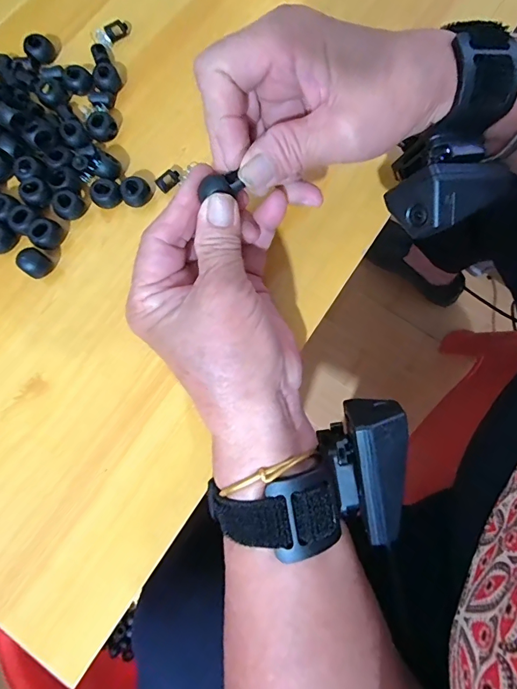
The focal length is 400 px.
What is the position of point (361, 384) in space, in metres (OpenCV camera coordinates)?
(0.184, 0.068, 0.709)

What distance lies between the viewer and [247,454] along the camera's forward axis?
7.04 inches

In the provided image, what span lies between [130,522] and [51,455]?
0.055 m

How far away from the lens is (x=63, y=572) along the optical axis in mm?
216

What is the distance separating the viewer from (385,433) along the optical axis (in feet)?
0.658

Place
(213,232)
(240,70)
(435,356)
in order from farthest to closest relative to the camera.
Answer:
(435,356) → (213,232) → (240,70)

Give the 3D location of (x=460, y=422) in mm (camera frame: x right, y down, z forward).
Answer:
(249, 93, 489)

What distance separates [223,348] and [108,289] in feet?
0.357

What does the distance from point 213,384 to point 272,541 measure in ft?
0.235

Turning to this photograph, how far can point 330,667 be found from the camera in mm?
180

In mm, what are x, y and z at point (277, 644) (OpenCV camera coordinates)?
(9, 124, 182)

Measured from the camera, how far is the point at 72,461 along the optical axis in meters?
0.225

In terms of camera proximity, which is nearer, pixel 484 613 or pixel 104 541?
pixel 484 613

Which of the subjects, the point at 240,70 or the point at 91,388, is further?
the point at 91,388

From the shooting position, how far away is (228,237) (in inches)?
7.07

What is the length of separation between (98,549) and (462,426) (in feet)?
1.394

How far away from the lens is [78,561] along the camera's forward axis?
21.7cm

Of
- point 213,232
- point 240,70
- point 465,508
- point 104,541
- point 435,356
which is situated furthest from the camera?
point 435,356

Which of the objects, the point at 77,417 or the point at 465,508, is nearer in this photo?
the point at 77,417

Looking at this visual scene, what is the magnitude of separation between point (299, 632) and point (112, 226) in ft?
0.742

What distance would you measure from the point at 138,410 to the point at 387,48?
208 mm

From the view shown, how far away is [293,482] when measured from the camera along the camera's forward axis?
0.592ft

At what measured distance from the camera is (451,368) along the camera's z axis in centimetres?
70.1
